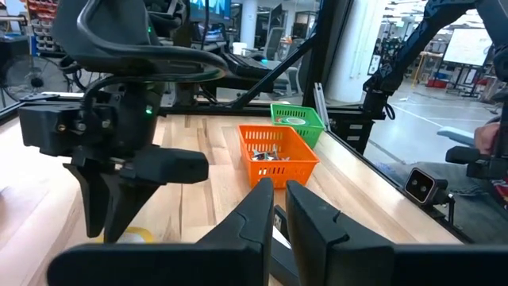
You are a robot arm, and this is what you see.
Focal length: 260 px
1. How much more must the gripper move forward for its fingers to be level with the orange basket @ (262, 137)?
(a) 39.3 cm (b) 56.9 cm
(a)
